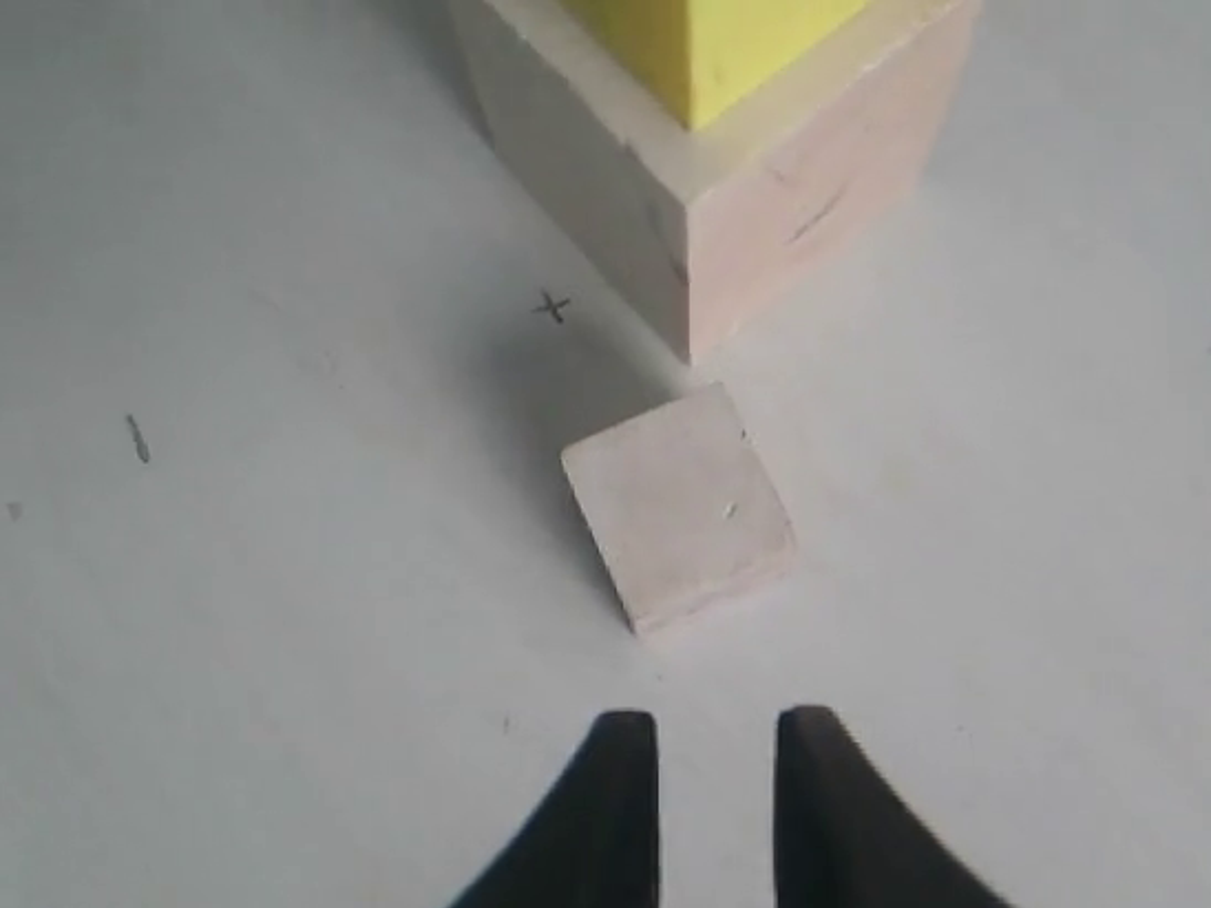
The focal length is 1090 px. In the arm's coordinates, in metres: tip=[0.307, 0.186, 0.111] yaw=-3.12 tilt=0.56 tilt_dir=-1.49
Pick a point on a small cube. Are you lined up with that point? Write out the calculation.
Small cube: at (675, 495)
Where the gripper would land: (718, 751)
Offset right in the picture ≈ -0.010 m
Offset up in the picture ≈ 0.053 m
Picture right, in the arm's axes = (cos(yaw), sin(yaw)) = (cos(-3.12), sin(-3.12)) = (-1.000, -0.022)
Picture up, in the arm's axes = (-sin(yaw), cos(yaw)) = (0.022, -1.000)
Move = offset right × picture right + offset up × picture up = -0.010 × (-1.000, -0.022) + 0.053 × (0.022, -1.000) = (0.011, -0.053) m
Target = tip + move = (0.307, 0.186) + (0.011, -0.053) = (0.318, 0.133) m
Distance to move = √(0.011² + (-0.053)²) = 0.054 m
Lined up (within 0.02 m)? 0.054 ≥ 0.02, so no
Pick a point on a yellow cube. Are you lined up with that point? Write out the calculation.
Yellow cube: at (699, 54)
Where the gripper would land: (718, 751)
Offset right in the picture ≈ -0.004 m
Offset up in the picture ≈ 0.117 m
Picture right, in the arm's axes = (cos(yaw), sin(yaw)) = (cos(-3.12), sin(-3.12)) = (-1.000, -0.022)
Picture up, in the arm's axes = (-sin(yaw), cos(yaw)) = (0.022, -1.000)
Move = offset right × picture right + offset up × picture up = -0.004 × (-1.000, -0.022) + 0.117 × (0.022, -1.000) = (0.007, -0.117) m
Target = tip + move = (0.307, 0.186) + (0.007, -0.117) = (0.314, 0.069) m
Distance to move = √(0.007² + (-0.117)²) = 0.117 m
Lined up (within 0.02 m)? 0.117 ≥ 0.02, so no
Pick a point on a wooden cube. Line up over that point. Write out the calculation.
Wooden cube: at (699, 222)
Where the gripper would land: (718, 751)
Offset right in the picture ≈ -0.005 m
Offset up in the picture ≈ 0.101 m
Picture right, in the arm's axes = (cos(yaw), sin(yaw)) = (cos(-3.12), sin(-3.12)) = (-1.000, -0.022)
Picture up, in the arm's axes = (-sin(yaw), cos(yaw)) = (0.022, -1.000)
Move = offset right × picture right + offset up × picture up = -0.005 × (-1.000, -0.022) + 0.101 × (0.022, -1.000) = (0.007, -0.101) m
Target = tip + move = (0.307, 0.186) + (0.007, -0.101) = (0.314, 0.085) m
Distance to move = √(0.007² + (-0.101)²) = 0.101 m
Lined up before the move (within 0.02 m)? 0.101 ≥ 0.02, so no
